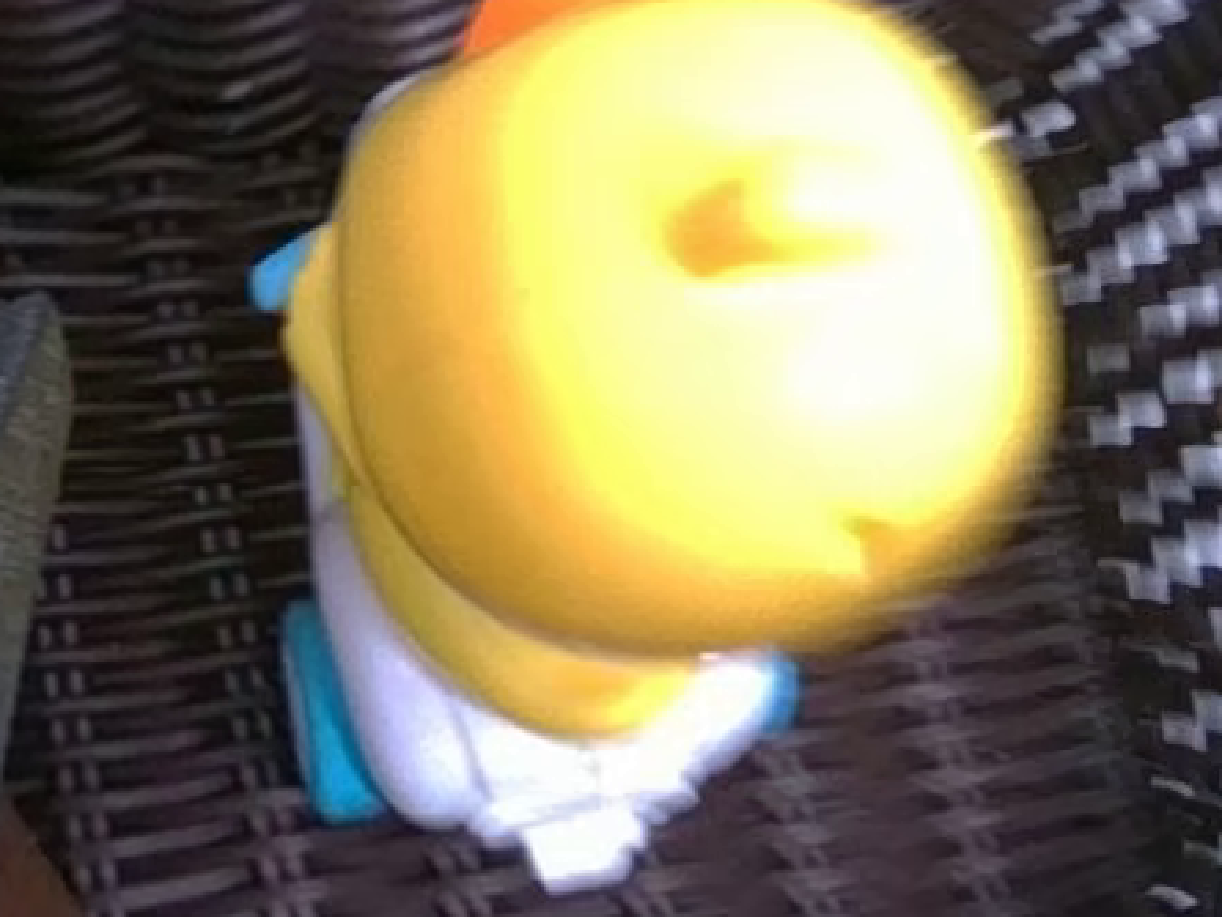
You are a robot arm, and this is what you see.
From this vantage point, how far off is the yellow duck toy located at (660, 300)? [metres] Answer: It's roughly 0.115 metres from the lens.
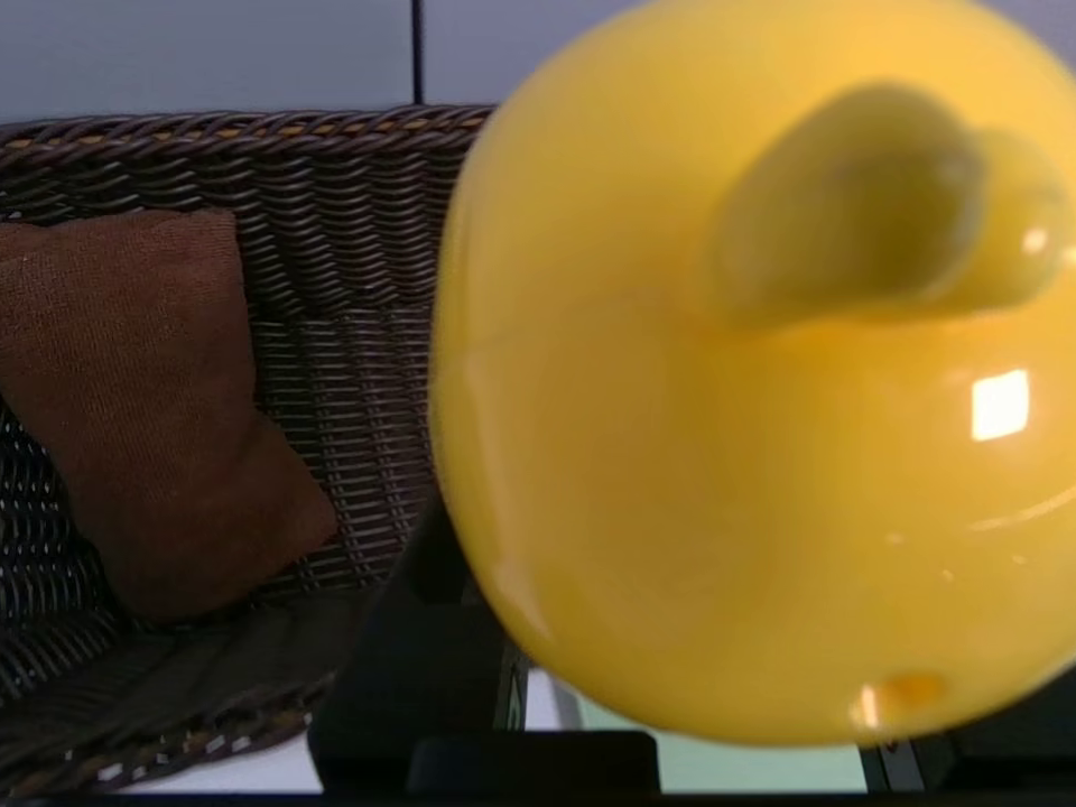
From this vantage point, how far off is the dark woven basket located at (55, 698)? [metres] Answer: It's roughly 0.215 metres from the lens.
